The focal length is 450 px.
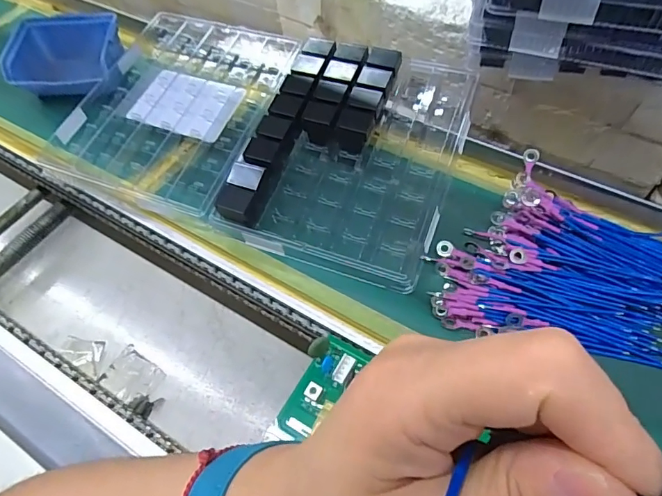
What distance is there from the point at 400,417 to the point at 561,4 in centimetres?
31.0

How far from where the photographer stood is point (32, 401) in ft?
1.061

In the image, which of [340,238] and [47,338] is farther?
[47,338]

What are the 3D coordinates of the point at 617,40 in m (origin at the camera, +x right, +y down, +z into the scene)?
(0.202, -0.146, 0.308)

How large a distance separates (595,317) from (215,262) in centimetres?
29.3

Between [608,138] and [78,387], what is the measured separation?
499 millimetres

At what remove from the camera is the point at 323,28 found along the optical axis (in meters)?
0.512

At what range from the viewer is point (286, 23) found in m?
0.548

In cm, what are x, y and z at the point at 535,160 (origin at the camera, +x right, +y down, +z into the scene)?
(16.8, -7.2, 36.3)

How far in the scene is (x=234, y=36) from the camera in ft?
1.545

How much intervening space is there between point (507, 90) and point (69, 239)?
520 millimetres

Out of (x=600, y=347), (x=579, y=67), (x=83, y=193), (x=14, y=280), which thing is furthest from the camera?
(x=14, y=280)

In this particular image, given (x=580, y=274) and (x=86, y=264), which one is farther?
(x=86, y=264)

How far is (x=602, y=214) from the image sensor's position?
35.6cm

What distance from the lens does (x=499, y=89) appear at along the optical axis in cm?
44.6

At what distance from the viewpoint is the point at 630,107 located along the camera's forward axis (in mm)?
384

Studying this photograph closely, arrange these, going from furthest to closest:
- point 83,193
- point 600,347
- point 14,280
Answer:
1. point 14,280
2. point 83,193
3. point 600,347

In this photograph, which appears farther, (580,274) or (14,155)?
(14,155)

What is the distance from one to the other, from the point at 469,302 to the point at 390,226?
0.086 m

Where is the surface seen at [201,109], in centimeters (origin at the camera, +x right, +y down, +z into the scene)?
(-12.4, -13.3, 44.0)

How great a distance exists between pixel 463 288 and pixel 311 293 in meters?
0.116

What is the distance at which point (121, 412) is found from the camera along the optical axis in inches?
12.84

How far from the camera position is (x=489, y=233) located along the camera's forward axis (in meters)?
0.355
